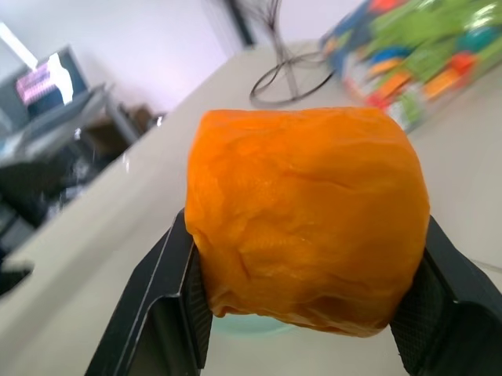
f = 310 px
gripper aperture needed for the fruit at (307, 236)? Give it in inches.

About 1.9 in, judging by the image.

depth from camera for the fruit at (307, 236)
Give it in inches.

Looks like 2.3 in.

